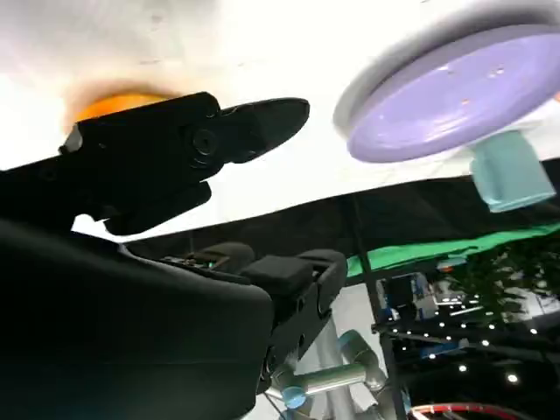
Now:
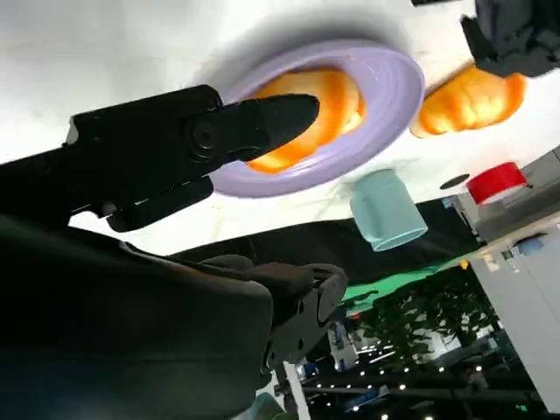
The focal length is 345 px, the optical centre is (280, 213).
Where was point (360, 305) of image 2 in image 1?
[454, 259]
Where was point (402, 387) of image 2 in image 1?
[485, 342]
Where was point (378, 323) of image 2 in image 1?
[465, 277]
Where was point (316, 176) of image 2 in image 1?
[444, 142]
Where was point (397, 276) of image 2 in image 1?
[500, 234]
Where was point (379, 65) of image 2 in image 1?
[538, 42]
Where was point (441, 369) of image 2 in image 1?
[533, 331]
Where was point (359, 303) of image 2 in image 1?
[453, 256]
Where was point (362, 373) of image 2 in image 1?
[442, 324]
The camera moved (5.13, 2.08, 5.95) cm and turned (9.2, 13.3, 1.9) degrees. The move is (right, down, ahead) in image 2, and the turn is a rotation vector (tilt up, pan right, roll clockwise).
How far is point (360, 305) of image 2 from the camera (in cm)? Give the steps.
In image 1: (454, 259)
Lens distortion: small
Corrected for the turn = (454, 259) rotated by (-9.2, -13.3, -1.9) degrees = (368, 307)
Disparity in x = 368 - 360 = 8 px, too small to triangulate
Depth ≈ 144.6 cm
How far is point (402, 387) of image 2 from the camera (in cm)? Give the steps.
In image 1: (485, 342)
Lens distortion: small
Corrected for the turn = (485, 342) rotated by (-9.2, -13.3, -1.9) degrees = (403, 386)
Disparity in x = 403 - 402 = 1 px, too small to triangulate
Depth ≈ 442.6 cm
